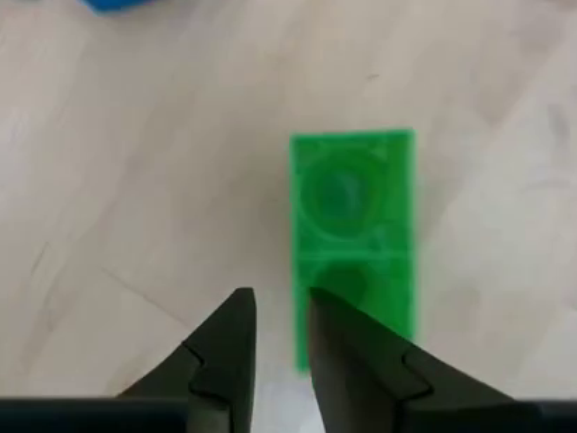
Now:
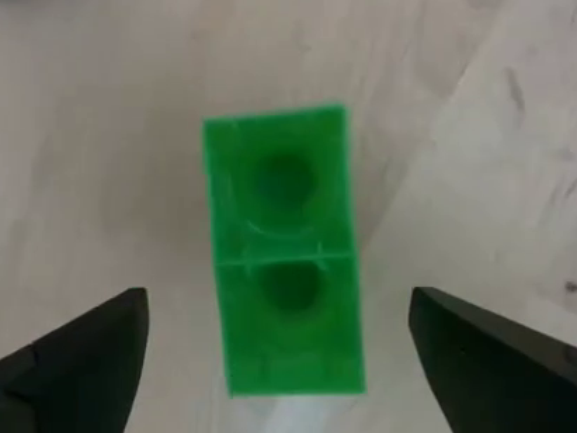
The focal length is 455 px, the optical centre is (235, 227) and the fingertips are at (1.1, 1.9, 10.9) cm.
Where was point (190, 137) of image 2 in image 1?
[266, 149]
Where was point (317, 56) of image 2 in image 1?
[385, 84]
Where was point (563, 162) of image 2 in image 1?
out of view
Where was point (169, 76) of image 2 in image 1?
[253, 95]
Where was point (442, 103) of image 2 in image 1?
[493, 131]
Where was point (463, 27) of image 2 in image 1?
[517, 66]
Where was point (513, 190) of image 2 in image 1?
[553, 211]
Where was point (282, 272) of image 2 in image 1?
[334, 271]
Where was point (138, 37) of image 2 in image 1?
[230, 59]
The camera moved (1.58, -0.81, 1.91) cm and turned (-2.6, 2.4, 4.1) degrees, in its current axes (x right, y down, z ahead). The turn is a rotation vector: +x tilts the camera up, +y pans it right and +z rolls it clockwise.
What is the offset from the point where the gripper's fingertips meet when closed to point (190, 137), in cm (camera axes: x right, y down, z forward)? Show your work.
In image 1: (266, 149)
Lens distortion: small
Without the rotation = (266, 149) rotated by (2.6, -2.4, -4.1) degrees = (241, 126)
Shift in x = 241 - 190 = 51 px
Pixels from centre = 241 - 235 = 6 px
Depth = (focal length * move right - pixels from centre * move ahead) / shift = (455 * 1.58 - 6 * 1.91) / 51 = (718.9 - 11.46) / 51 = 707.44 / 51 = 13.9 cm
Right of the camera = (x - centre x) * depth / focal length = (190 - 235) * 13.9 / 455 = -1.4 cm
Down from the camera = (y - centre y) * depth / focal length = (137 - 227) * 13.9 / 455 = -2.7 cm
Offset = (right, down, depth) - fingertips = (-1.4, -2.7, 13.9) - (1.1, 1.9, 10.9) = (-2.5, -4.6, 3.0) cm
Between the fingers? no
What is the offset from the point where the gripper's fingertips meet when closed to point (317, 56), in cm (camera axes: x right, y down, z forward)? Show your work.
In image 1: (385, 84)
Lens distortion: small
Without the rotation = (385, 84) rotated by (2.6, -2.4, -4.1) degrees = (355, 53)
Shift in x = 355 - 317 = 38 px
Pixels from centre = 355 - 235 = 120 px
Depth = (focal length * move right - pixels from centre * move ahead) / shift = (455 * 1.58 - 120 * 1.91) / 38 = (718.9 - 229.2) / 38 = 489.7 / 38 = 12.9 cm
Right of the camera = (x - centre x) * depth / focal length = (317 - 235) * 12.9 / 455 = 2.3 cm
Down from the camera = (y - centre y) * depth / focal length = (56 - 227) * 12.9 / 455 = -4.8 cm
Offset = (right, down, depth) - fingertips = (2.3, -4.8, 12.9) - (1.1, 1.9, 10.9) = (1.2, -6.7, 2.0) cm
Between the fingers? no
